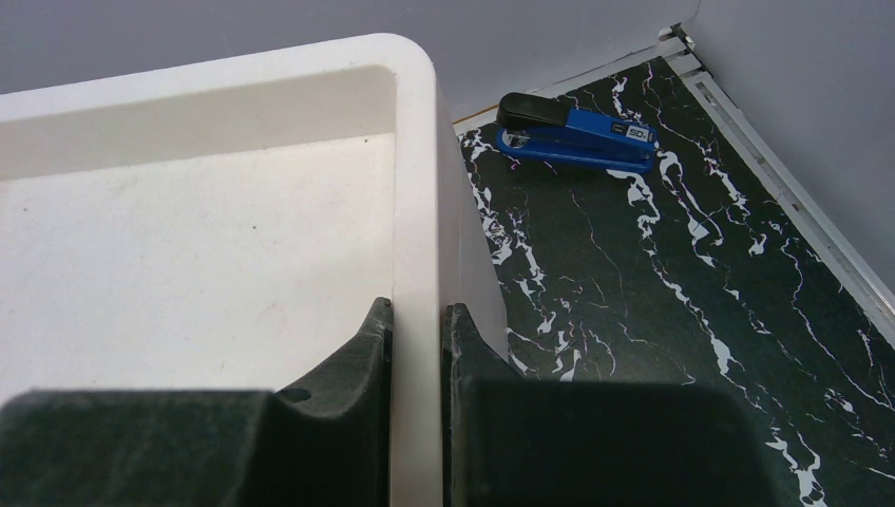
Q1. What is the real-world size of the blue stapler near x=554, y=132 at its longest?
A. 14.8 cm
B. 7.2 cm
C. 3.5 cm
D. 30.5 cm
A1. A

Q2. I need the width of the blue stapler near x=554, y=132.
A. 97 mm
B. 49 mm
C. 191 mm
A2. B

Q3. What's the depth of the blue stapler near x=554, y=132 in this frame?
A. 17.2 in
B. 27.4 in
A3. A

